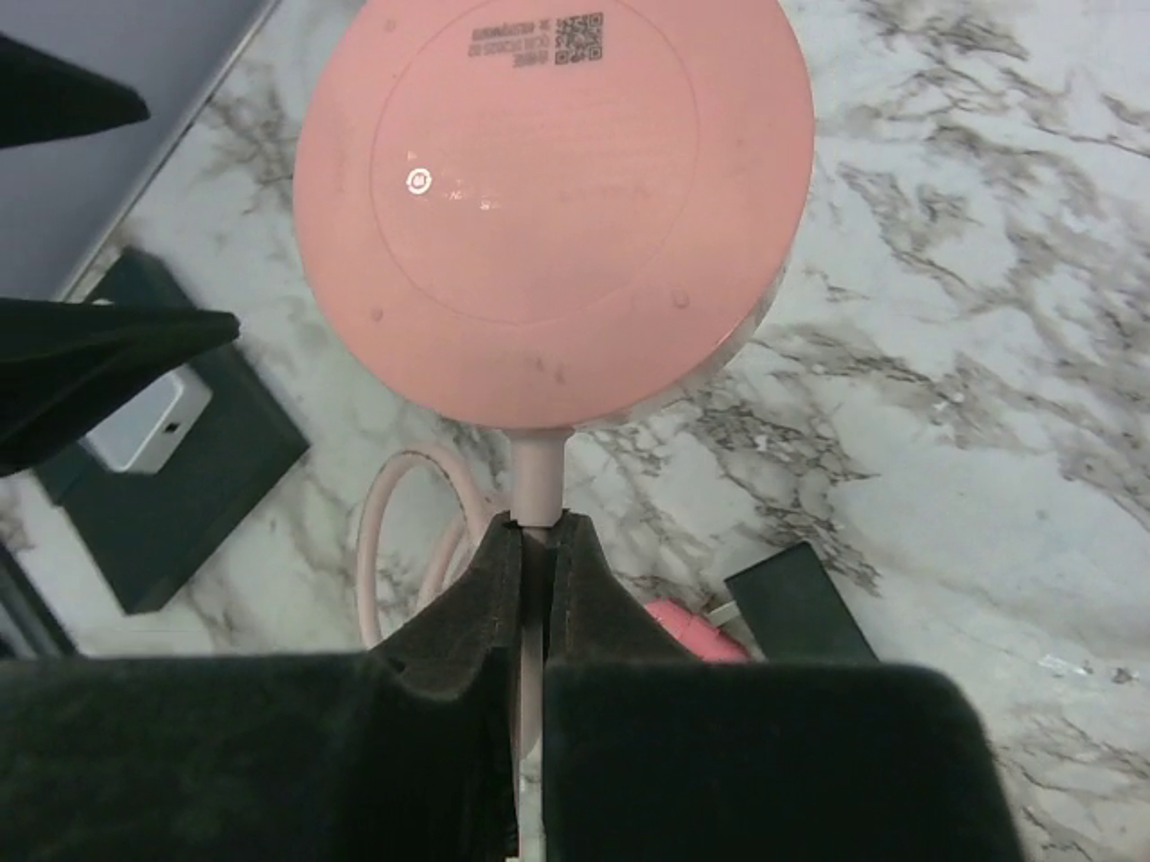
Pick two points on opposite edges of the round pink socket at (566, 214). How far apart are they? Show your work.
Actual span ≈ 9.5 cm
Edges: (295, 214), (800, 214)
Span in pixels = 800 − 295 = 505 px
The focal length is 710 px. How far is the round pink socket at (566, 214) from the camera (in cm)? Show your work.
Depth = focal length × actual span ÷ span in pixels = 710 × 9.5 ÷ 505 = 13.4 cm
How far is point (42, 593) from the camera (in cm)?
49.7
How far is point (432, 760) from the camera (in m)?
0.048
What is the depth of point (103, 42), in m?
0.489
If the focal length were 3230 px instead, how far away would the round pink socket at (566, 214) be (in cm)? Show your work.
Depth = focal length × actual span ÷ span in pixels = 3230 × 9.5 ÷ 505 = 60.8 cm
